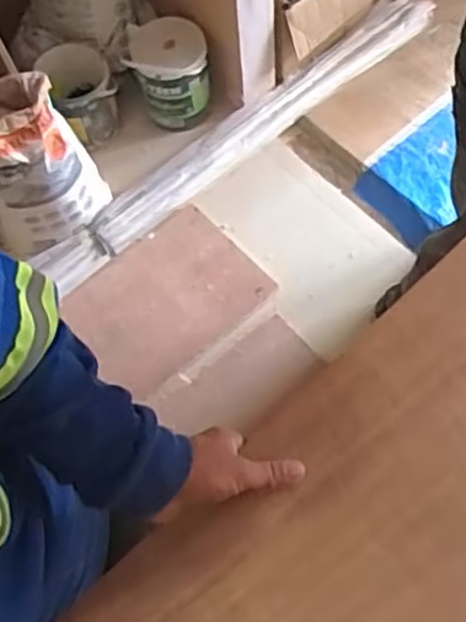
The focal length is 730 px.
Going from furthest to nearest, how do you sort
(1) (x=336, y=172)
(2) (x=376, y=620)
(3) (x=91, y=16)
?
(1) (x=336, y=172) → (3) (x=91, y=16) → (2) (x=376, y=620)

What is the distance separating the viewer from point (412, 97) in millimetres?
1777

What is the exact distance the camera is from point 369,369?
2.073ft

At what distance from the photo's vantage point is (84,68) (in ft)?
5.261

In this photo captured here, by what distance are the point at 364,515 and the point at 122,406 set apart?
0.218m

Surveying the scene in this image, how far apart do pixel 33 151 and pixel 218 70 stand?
1.793 ft

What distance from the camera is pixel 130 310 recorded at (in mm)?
1541

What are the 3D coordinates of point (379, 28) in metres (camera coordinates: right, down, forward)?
(0.376, -0.725, 1.829)

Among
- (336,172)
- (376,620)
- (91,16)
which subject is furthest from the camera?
(336,172)

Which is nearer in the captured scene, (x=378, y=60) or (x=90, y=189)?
(x=90, y=189)

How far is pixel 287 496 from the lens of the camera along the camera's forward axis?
1.994 ft

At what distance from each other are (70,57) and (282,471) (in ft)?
4.215

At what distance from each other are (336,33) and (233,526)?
1.412 m

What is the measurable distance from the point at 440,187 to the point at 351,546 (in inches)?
48.84

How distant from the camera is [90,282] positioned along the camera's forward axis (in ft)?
5.180

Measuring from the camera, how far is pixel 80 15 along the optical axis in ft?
5.137

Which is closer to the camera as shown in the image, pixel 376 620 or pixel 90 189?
pixel 376 620

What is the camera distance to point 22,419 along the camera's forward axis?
508 millimetres

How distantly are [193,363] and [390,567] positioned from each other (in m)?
0.998

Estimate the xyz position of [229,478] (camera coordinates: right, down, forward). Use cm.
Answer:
(-0.2, 12.9, 57.7)

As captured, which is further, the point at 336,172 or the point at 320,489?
the point at 336,172

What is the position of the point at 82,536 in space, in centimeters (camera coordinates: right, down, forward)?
(-12.8, 19.2, 64.7)

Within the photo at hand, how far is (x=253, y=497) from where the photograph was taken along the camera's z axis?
611mm
